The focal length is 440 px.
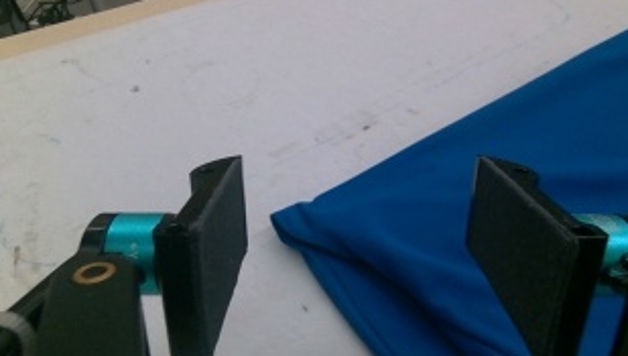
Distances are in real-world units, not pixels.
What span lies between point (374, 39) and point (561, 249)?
0.900ft

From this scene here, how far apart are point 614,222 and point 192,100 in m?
0.24

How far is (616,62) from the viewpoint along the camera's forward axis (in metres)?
0.29

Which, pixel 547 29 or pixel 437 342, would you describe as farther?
pixel 547 29

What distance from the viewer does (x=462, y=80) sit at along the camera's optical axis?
286 mm

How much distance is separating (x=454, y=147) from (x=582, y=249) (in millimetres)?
169

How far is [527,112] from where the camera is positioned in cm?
25.2

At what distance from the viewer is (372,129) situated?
0.832 ft

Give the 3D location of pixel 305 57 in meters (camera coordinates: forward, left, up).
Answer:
(0.309, 0.006, 0.084)

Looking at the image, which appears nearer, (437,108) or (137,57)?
(437,108)

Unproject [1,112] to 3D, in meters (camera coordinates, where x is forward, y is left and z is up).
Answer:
(0.273, 0.193, 0.040)

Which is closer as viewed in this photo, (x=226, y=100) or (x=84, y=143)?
(x=84, y=143)

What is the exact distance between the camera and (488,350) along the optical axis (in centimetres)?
15.4

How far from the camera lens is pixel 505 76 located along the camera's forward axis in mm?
289

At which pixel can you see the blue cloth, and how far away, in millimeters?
(537, 155), 231 millimeters

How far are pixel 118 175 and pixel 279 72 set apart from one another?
12.4 centimetres

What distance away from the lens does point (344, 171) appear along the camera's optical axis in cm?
23.0

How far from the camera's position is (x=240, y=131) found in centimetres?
25.4
